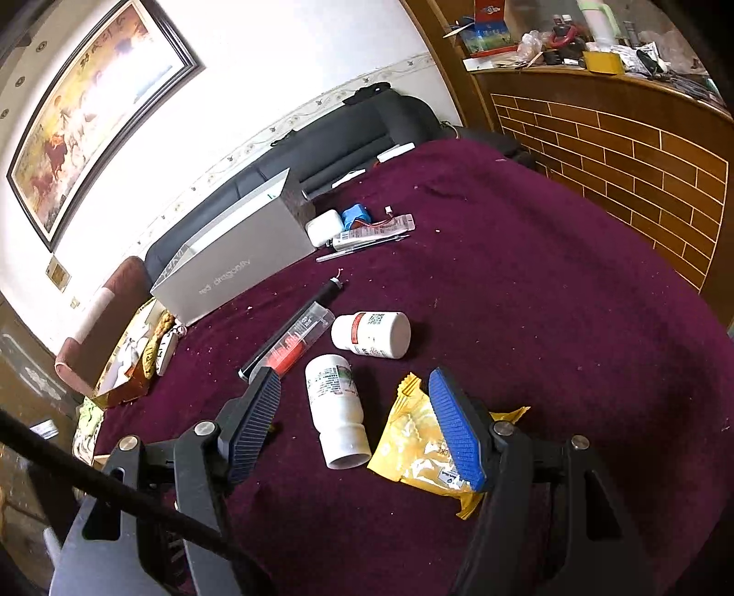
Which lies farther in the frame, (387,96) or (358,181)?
(387,96)

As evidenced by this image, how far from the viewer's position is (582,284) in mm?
161

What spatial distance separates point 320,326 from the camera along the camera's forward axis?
265 millimetres

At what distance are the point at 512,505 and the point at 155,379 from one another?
51.4 centimetres

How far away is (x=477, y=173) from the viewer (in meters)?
0.32

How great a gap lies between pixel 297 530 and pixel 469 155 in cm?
48.4

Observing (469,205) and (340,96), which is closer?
(469,205)

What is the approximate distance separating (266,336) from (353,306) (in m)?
0.11

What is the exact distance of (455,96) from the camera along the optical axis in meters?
1.07

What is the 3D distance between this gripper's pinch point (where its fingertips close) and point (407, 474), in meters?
0.06

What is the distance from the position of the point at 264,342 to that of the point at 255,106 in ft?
4.80

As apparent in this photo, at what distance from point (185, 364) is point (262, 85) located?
1.47m

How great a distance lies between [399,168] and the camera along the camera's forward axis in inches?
17.91

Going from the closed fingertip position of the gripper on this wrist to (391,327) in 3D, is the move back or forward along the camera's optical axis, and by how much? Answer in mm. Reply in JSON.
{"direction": "forward", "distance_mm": 61}

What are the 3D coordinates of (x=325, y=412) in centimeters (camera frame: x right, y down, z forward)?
(-1.7, 7.1, 17.0)

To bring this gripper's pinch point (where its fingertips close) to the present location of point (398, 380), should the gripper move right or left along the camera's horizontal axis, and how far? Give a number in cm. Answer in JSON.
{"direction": "right", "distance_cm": 3.1}

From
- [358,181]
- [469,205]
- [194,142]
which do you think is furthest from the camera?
[194,142]

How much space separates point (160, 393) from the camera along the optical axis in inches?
13.75

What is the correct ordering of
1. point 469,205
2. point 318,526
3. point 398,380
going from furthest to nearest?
1. point 469,205
2. point 398,380
3. point 318,526

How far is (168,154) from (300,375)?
1680mm

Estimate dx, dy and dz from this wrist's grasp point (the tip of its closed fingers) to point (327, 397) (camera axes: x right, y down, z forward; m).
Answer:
(-0.018, 0.026, 0.047)

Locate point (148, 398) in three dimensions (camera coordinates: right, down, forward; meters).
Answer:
(-0.337, 0.161, 0.357)

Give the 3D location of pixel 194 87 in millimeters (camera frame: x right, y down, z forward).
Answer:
(-860, -1163, 1024)

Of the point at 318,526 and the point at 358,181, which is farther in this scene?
the point at 358,181

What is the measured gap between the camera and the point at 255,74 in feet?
3.52

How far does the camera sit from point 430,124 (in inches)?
45.18

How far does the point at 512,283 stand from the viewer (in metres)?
0.20
